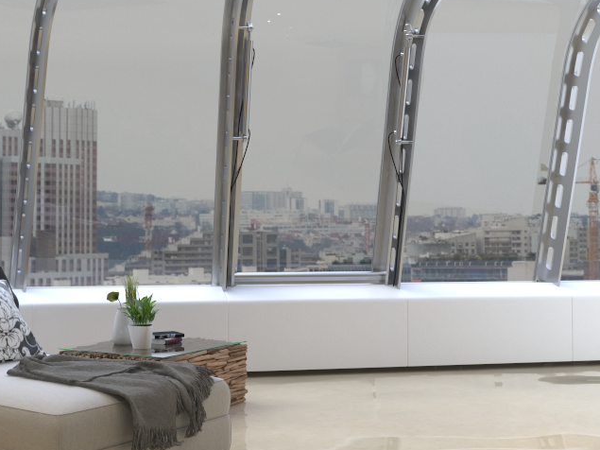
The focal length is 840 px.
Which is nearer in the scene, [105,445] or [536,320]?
[105,445]

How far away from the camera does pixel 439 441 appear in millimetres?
4778

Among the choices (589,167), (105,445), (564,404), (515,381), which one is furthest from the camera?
(589,167)

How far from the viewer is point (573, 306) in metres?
7.56

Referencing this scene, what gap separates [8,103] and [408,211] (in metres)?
3.53

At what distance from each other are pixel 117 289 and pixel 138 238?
0.48 meters

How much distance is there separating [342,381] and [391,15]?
301 centimetres

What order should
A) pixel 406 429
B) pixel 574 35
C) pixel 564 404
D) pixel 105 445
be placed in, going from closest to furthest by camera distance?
pixel 105 445 → pixel 406 429 → pixel 564 404 → pixel 574 35

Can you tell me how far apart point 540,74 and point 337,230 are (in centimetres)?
226

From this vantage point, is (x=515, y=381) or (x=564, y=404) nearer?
(x=564, y=404)

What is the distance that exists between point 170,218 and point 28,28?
1.91 meters

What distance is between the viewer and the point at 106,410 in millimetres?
3643

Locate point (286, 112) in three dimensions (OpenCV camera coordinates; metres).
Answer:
(-0.11, -0.94, 7.06)

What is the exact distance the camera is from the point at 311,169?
724 cm

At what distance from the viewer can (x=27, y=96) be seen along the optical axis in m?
6.49

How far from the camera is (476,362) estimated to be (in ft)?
24.0

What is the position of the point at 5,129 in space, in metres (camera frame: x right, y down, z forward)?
(-2.31, -0.75, 6.46)

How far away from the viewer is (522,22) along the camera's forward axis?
23.7 ft

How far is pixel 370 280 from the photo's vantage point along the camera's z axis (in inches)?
294

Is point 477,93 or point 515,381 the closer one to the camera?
point 515,381

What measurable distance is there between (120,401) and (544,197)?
5218mm

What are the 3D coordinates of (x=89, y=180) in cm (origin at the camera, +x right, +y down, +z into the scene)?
(-174, -37, 682)

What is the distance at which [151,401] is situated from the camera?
12.4 ft
